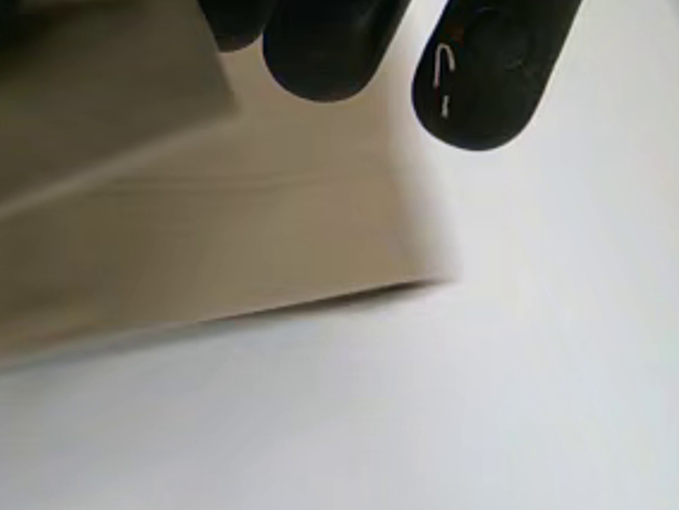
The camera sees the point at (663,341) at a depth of fifty centimetres.
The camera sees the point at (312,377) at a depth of thirty-one centimetres.
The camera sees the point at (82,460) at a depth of twenty-four centimetres.
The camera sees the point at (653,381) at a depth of forty-eight centimetres.
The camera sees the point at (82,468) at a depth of twenty-four centimetres.
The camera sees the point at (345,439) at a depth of thirty-one centimetres.
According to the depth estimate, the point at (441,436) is thirty-five centimetres from the camera.
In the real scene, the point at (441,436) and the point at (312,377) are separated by six centimetres, point to point.
